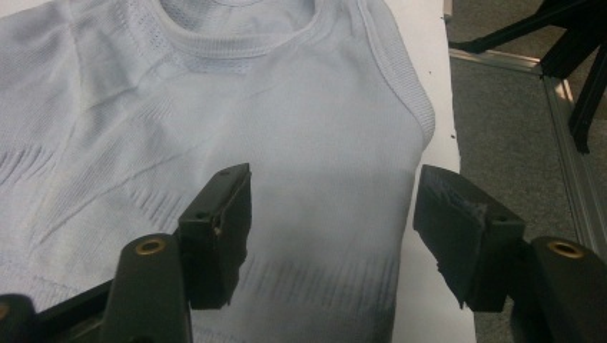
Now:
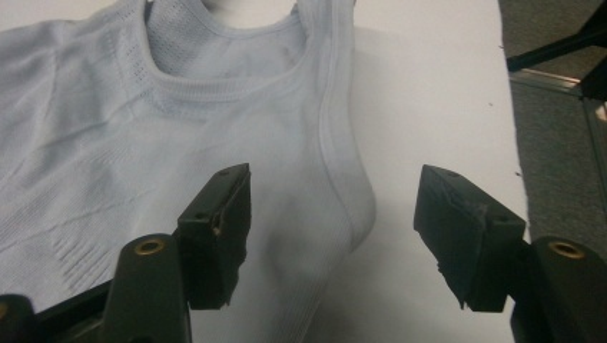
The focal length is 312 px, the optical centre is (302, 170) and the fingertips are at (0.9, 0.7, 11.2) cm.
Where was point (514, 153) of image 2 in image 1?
[451, 119]
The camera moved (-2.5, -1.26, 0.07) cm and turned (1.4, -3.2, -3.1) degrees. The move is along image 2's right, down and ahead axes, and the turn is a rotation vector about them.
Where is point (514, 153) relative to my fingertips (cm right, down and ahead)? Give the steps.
Match in image 1: (451, 119)
Lens distortion: small
Corrected for the turn = (451, 119) rotated by (-1.4, 3.2, 3.1) degrees = (475, 134)
Disparity in x = 475 - 514 = -39 px
Pixels from centre = 475 - 302 = 173 px
Depth = (focal length * move right - pixels from centre * move ahead) / disparity = (312 * (-2.5) - 173 * 0.07) / (-39) = (-780 - 12.11) / (-39) = -792.11 / (-39) = 20.3 cm
Right of the camera = (x - centre x) * depth / focal length = (514 - 302) * 20.3 / 312 = 13.8 cm
Down from the camera = (y - centre y) * depth / focal length = (153 - 170) * 20.3 / 312 = -1.1 cm
From the fingertips = (right, down, depth) - fingertips = (13.8, -1.1, 20.3) - (0.9, 0.7, 11.2) = (12.9, -1.8, 9.1) cm
Would the fingertips close on that exact spot? no
